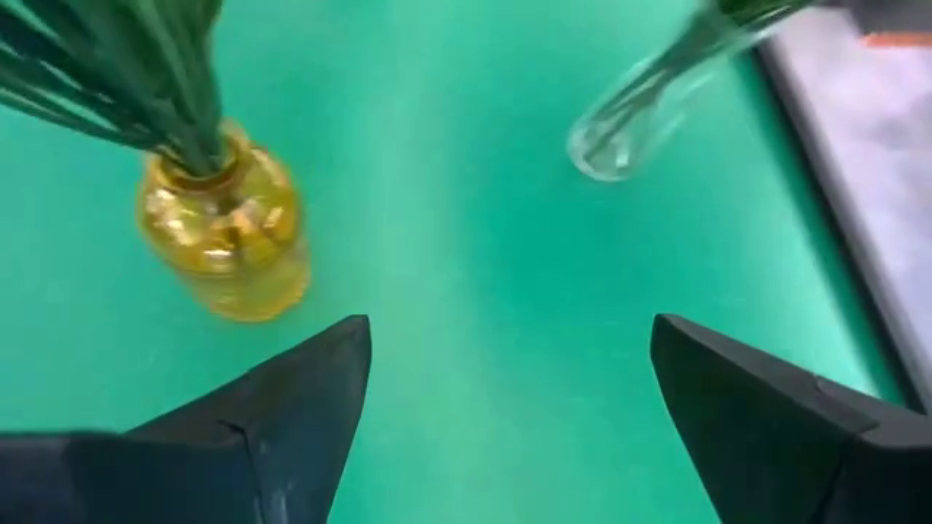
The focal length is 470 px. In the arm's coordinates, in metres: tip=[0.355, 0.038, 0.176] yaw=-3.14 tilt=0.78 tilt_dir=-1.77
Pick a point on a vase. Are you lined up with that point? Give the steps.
Vase: pixel (219, 220)
Where the gripper would land if it went straight down: (423, 412)
Offset right in the picture ≈ -0.090 m
Offset up in the picture ≈ 0.055 m
Picture right, in the arm's axes = (cos(yaw), sin(yaw)) = (cos(-3.14), sin(-3.14)) = (-1.000, -0.002)
Picture up, in the arm's axes = (-sin(yaw), cos(yaw)) = (0.002, -1.000)
Move = offset right × picture right + offset up × picture up = -0.090 × (-1.000, -0.002) + 0.055 × (0.002, -1.000) = (0.090, -0.055) m
Goal = tip + move = (0.355, 0.038) + (0.090, -0.055) = (0.445, -0.017) m
Distance to move = √(0.090² + (-0.055)²) = 0.105 m
Lined up (within 0.02 m)? 0.105 ≥ 0.02, so no
